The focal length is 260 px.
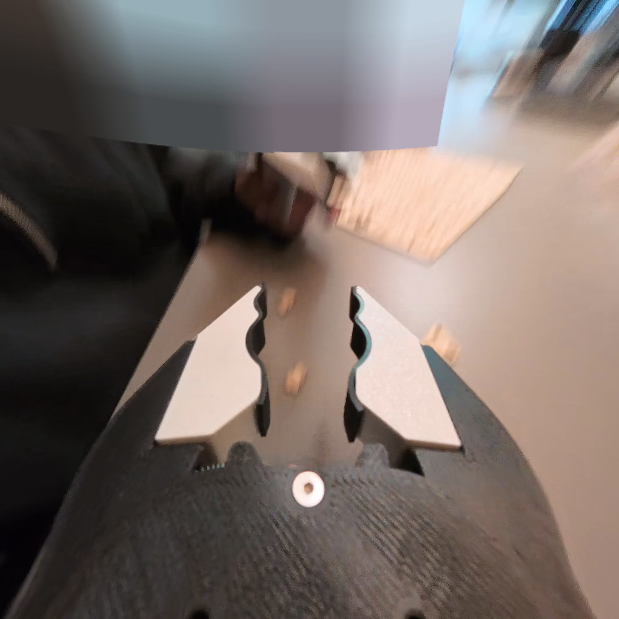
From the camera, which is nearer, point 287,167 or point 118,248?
point 287,167

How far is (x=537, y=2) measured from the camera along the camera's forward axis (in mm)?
751

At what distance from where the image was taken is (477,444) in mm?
61

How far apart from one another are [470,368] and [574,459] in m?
0.067

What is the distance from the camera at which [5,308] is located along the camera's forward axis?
6.35 inches

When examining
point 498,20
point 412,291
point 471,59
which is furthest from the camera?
point 498,20

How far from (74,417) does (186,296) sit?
0.426ft

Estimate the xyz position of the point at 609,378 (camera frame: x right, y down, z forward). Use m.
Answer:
(0.196, 0.045, 0.169)

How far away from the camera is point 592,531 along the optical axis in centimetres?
13.0

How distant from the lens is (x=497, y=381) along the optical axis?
0.584ft

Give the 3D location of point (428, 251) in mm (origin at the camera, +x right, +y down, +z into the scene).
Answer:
(118, -58, 259)

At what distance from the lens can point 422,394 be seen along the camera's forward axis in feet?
0.241

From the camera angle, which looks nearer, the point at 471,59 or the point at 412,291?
the point at 412,291

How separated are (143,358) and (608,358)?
355 millimetres

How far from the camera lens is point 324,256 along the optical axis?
276mm

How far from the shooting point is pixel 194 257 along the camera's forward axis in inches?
12.07

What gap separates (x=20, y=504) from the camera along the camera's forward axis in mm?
159

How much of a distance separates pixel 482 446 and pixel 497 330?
174 millimetres

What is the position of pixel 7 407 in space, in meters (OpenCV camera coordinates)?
(-0.180, 0.058, 0.154)

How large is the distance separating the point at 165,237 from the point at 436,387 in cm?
33.4

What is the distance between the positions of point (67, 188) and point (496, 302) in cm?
35.8

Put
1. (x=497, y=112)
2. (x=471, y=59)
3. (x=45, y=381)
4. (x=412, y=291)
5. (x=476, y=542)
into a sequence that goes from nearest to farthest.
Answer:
(x=476, y=542) → (x=45, y=381) → (x=412, y=291) → (x=497, y=112) → (x=471, y=59)
